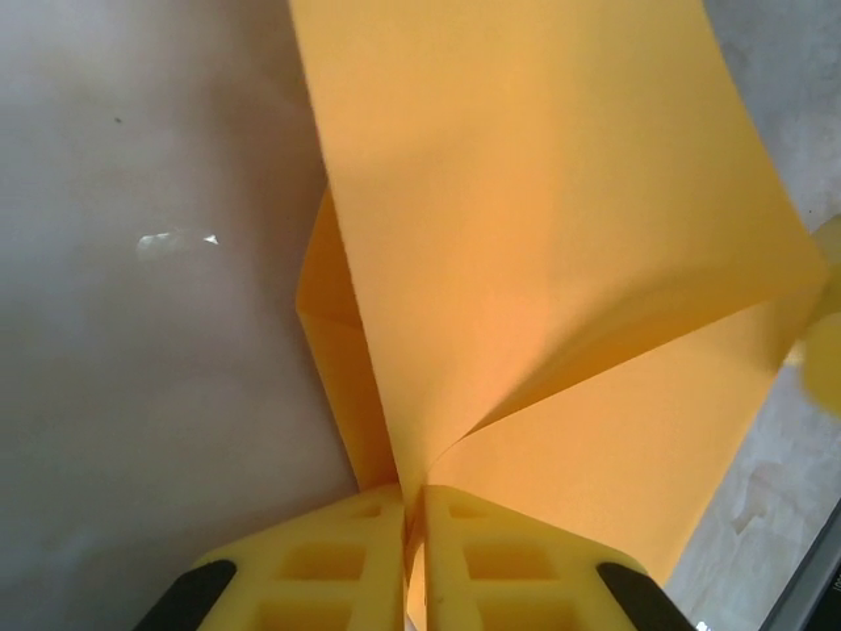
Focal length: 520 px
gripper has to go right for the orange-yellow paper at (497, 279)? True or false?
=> True
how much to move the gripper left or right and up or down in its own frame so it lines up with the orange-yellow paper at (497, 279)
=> Right: 15 mm / up: 35 mm
